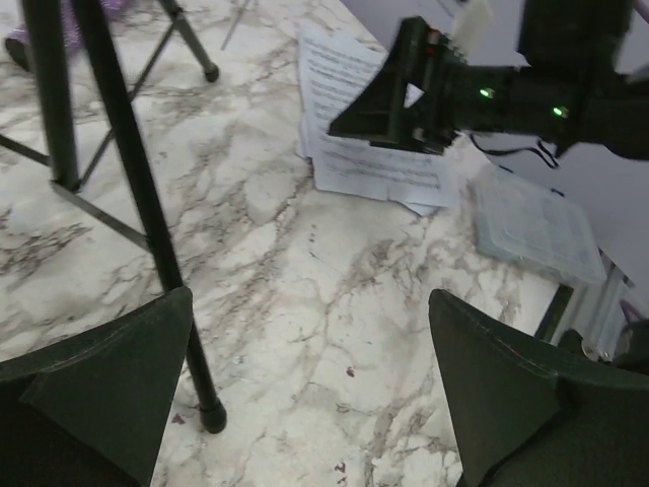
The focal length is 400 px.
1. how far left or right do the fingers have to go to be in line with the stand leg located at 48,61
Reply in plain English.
About 14.7 cm left.
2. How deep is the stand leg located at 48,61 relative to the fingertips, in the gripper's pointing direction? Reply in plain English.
About 13.6 cm, forward only.
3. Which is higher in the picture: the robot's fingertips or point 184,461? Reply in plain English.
In the picture, the robot's fingertips appear higher than point 184,461.
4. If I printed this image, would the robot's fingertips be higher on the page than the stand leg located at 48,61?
No.
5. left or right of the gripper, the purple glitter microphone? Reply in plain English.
I'd say left.
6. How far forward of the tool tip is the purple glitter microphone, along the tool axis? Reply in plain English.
Estimated 27.6 cm.
